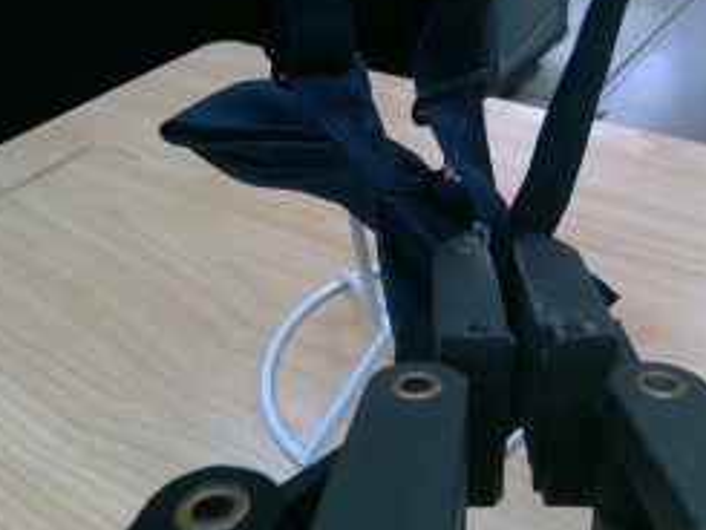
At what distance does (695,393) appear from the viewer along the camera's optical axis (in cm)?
6.5

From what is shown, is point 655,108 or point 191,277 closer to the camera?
point 191,277

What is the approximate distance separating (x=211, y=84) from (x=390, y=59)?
0.92 meters

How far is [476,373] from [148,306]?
310 millimetres

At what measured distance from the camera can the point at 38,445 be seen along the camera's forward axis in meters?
0.30

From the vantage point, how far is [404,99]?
499 mm

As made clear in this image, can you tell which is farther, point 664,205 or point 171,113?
point 171,113

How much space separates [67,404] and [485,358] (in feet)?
0.95

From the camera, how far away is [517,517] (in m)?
0.23

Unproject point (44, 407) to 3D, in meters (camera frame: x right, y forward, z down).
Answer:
(-0.142, 0.320, 0.067)

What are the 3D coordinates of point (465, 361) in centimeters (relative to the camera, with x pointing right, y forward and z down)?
(1.4, 7.7, 1.2)

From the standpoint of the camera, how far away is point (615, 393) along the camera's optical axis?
67 millimetres

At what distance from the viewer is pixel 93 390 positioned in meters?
0.32

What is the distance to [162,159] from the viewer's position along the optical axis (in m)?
0.48

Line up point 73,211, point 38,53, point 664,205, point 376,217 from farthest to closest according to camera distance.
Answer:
point 38,53
point 73,211
point 664,205
point 376,217

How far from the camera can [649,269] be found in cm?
31.5

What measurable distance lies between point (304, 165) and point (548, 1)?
82.66 inches

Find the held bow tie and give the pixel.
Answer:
(318,139)
